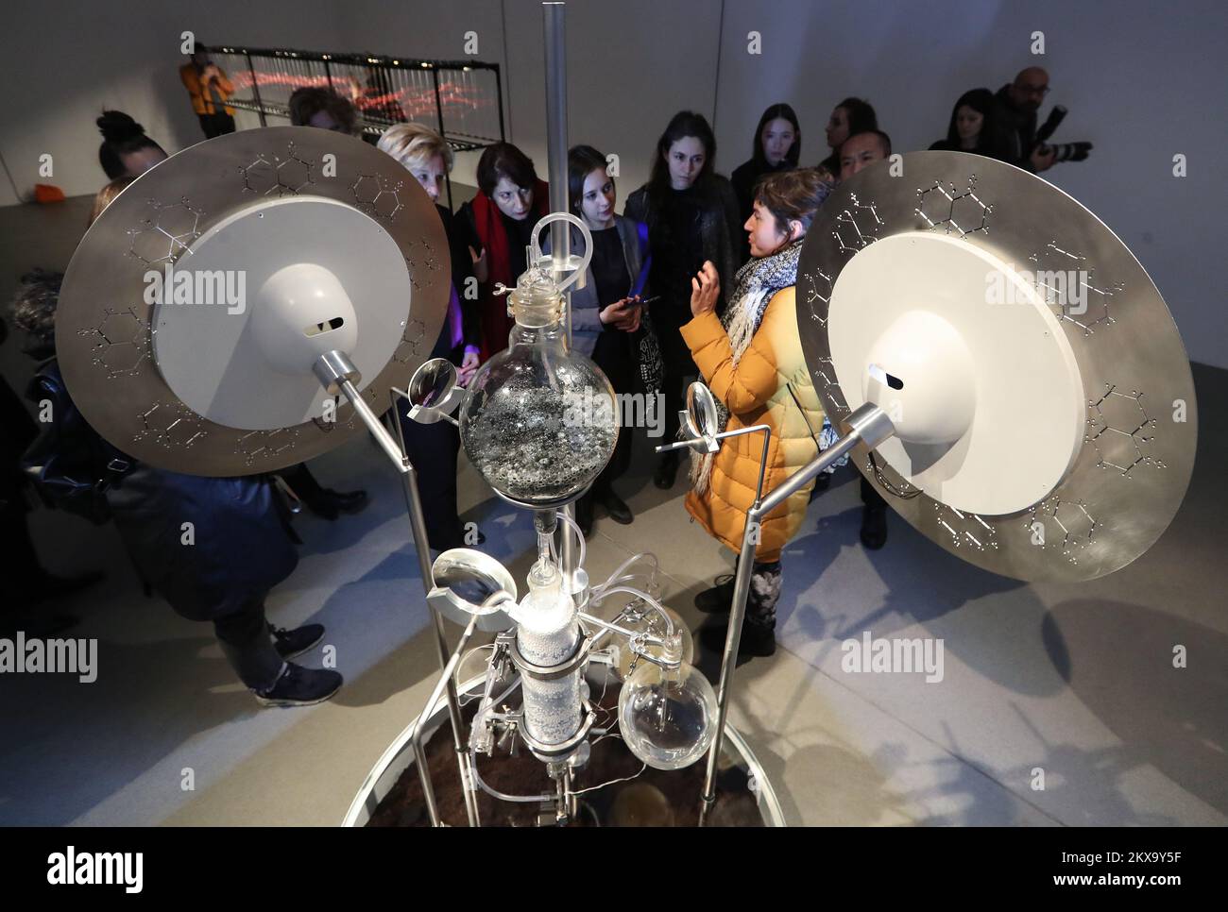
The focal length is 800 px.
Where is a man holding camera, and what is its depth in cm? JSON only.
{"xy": [1026, 124], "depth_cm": 365.6}
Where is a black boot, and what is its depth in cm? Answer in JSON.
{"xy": [301, 686], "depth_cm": 244.1}
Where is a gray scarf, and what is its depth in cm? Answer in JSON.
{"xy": [745, 327], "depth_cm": 203.0}
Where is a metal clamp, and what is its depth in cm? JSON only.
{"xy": [552, 669], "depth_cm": 127.8}
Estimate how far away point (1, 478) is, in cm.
237.6
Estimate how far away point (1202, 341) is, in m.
4.326
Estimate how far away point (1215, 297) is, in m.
4.203
